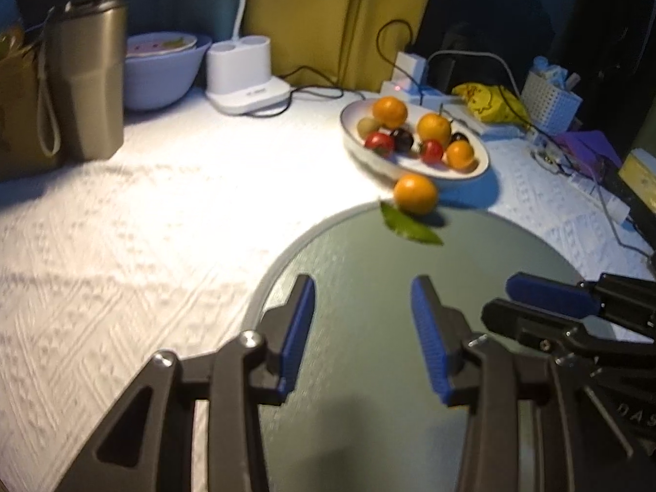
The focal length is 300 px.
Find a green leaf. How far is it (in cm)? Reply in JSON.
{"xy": [409, 229], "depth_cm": 24.0}
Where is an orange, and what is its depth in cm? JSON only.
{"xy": [416, 194], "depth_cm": 24.2}
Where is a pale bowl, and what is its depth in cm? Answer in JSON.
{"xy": [163, 74], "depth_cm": 25.5}
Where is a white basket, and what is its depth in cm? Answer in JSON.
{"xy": [553, 100], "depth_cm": 45.3}
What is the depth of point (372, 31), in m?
0.400
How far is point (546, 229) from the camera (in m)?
0.294
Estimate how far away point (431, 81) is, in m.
0.487
